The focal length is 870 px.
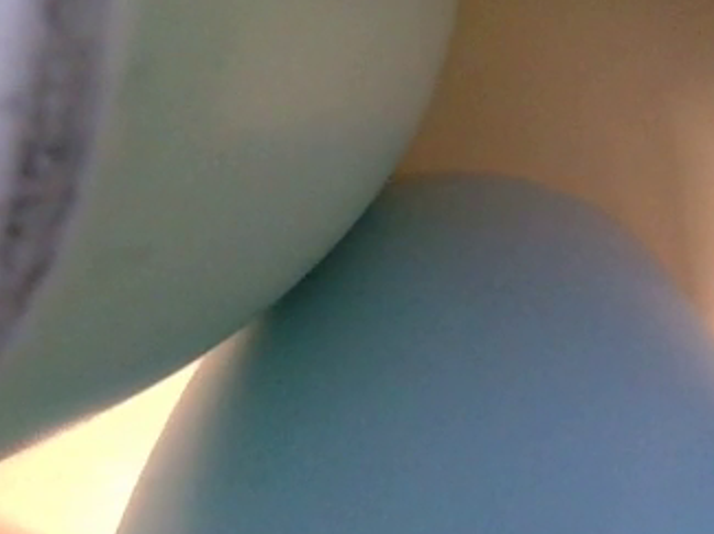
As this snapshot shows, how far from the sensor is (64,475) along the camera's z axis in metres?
0.153

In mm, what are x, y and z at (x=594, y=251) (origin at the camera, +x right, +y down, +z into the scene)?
(27, -2, 97)

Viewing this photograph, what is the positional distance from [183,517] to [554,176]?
0.273 ft

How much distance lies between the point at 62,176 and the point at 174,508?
0.045m

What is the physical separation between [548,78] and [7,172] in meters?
0.106

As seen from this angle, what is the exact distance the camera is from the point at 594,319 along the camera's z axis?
77mm

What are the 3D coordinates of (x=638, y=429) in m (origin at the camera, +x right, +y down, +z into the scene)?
(0.022, 0.013, 0.065)

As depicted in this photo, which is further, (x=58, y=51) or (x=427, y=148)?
(x=427, y=148)

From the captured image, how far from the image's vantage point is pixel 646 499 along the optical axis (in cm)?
5.9

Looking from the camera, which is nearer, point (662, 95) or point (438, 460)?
point (438, 460)

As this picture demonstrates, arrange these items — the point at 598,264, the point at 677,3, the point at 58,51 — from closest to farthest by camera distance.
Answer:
the point at 58,51 < the point at 598,264 < the point at 677,3

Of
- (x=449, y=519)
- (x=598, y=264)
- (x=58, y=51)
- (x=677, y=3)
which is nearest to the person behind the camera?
(x=58, y=51)

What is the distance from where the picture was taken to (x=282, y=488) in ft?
0.213

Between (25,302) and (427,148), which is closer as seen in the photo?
(25,302)

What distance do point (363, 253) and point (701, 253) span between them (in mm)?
68

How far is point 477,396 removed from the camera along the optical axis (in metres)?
0.067

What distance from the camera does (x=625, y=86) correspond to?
127 millimetres

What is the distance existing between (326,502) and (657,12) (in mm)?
93

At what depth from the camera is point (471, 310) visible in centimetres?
7.7

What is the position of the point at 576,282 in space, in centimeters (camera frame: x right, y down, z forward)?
(2.2, 0.1, 8.4)

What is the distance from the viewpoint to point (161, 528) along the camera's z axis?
2.80 inches

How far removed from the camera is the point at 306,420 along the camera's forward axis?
70 millimetres
